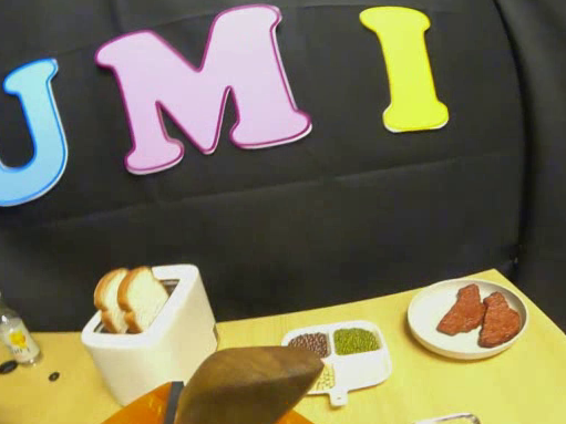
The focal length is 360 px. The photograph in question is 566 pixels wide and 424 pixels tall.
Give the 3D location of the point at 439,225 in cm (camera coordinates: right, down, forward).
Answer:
(38.0, 3.1, 79.7)

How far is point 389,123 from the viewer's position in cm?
71.7

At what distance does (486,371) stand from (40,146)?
2.967ft

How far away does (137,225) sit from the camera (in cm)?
67.7

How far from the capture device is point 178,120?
2.093 feet

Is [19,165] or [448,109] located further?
[448,109]

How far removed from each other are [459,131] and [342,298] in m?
0.52

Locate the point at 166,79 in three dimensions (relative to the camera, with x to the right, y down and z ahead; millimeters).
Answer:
(-210, -293, 611)

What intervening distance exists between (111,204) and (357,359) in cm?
56.0

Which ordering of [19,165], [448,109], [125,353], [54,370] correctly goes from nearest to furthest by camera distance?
[125,353] → [54,370] → [19,165] → [448,109]

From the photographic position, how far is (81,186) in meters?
0.63

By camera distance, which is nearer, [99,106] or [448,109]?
[99,106]

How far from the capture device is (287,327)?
0.61m

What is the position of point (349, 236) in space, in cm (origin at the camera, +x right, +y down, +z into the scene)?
(14.6, 5.8, 76.1)

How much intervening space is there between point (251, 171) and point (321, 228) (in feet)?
0.66

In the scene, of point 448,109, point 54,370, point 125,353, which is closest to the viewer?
point 125,353

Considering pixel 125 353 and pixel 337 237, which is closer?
pixel 125 353

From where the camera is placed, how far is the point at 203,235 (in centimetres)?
70.7

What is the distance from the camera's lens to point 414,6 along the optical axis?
66.4 centimetres

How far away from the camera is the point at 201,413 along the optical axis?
72 millimetres

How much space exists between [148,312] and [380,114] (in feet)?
2.01

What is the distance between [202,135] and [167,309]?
384 mm

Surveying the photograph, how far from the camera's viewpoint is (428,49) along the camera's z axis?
69.2 centimetres
